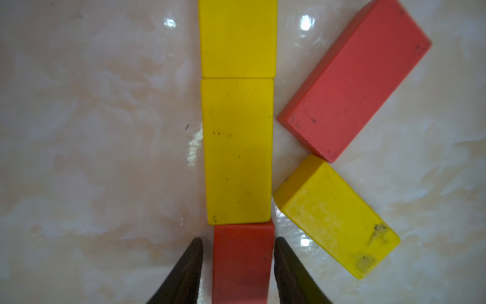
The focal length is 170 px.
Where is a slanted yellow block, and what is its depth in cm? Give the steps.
Location: (334, 221)
Endpoints: (291, 174), (378, 263)
Apparent span = √((378 − 291)² + (263 − 174)²) = 124 px
Actual span ≈ 6.3 cm
Depth = focal length × actual span ÷ apparent span = 170 × 6.3 ÷ 124 = 8.6 cm
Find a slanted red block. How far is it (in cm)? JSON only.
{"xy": [355, 78], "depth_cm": 7.1}
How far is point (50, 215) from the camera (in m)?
0.089
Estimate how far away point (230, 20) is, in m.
0.064
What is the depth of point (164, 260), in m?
0.097
